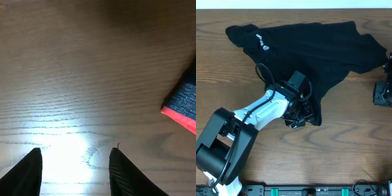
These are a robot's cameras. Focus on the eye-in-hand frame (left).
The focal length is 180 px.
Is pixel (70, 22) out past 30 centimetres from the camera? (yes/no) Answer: no
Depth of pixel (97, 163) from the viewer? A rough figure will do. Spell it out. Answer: twenty-five centimetres
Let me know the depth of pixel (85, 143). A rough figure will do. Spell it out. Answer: twenty-four centimetres
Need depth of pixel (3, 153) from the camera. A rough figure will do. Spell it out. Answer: twenty-three centimetres
